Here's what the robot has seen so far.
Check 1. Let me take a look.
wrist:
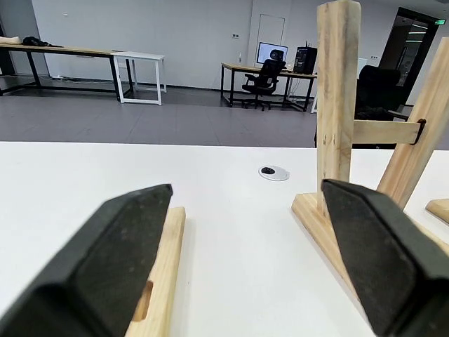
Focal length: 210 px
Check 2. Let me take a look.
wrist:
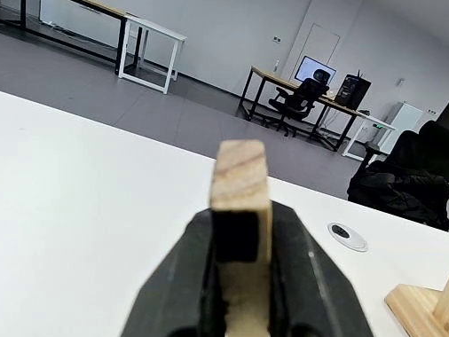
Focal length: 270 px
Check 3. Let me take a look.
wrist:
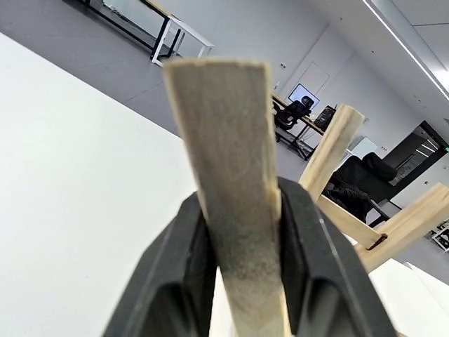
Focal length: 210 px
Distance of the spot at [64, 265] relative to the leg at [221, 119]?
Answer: 21.2 centimetres
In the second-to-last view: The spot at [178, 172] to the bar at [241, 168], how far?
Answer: 34.8 centimetres
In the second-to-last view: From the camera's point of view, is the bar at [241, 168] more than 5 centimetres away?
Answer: yes
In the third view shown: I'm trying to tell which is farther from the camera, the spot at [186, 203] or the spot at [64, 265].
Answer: the spot at [64, 265]
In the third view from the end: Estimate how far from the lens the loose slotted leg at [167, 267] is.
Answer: 20.9 centimetres
